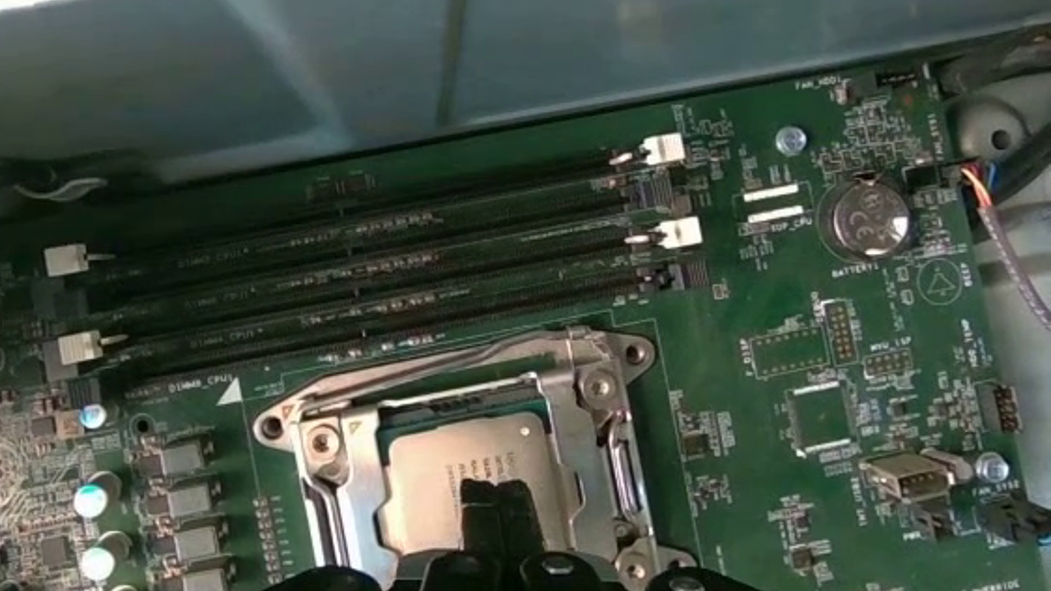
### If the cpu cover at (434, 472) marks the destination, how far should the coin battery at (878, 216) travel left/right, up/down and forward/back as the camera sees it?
4.5 inches to the left; 2.5 inches down; 0.4 inches back

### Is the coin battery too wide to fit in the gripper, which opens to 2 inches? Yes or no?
No

